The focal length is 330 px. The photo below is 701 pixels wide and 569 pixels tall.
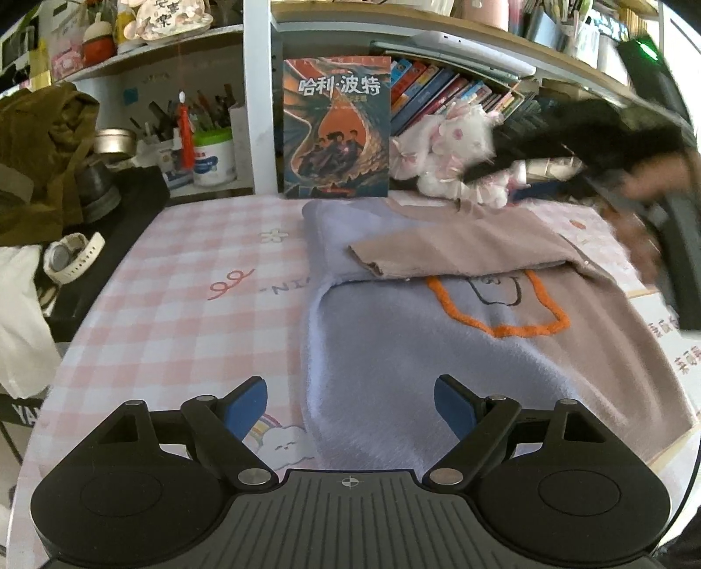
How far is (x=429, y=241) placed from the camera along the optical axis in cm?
36.4

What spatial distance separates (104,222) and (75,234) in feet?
0.179

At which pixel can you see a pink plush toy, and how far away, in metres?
[451, 145], 0.455 metres

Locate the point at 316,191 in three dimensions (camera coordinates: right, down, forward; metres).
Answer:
(-0.053, -0.171, 0.487)

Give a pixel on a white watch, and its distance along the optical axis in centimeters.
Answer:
(70, 258), 28.6 centimeters

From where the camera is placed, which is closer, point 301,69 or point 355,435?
point 355,435

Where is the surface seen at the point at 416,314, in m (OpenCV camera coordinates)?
(0.056, 0.011, 0.278)

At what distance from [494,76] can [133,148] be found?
27.08 inches

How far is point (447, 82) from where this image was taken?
0.496m

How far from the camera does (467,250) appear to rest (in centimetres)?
35.7

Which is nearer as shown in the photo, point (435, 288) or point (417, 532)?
point (417, 532)

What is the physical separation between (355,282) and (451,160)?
0.300 metres

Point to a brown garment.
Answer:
(40, 162)

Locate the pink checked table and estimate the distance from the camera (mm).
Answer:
[184, 298], 299 mm

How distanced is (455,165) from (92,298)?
53.7 centimetres

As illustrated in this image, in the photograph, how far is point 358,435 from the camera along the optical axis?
0.199 m

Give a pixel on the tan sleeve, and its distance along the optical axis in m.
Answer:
(460, 254), 0.346 m

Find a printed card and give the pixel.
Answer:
(670, 346)

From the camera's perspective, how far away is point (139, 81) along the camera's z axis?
53.8cm

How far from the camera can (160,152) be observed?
21.35 inches

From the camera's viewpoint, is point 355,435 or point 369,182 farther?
point 369,182

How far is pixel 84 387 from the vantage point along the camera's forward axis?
0.204m

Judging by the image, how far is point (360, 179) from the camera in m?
0.473
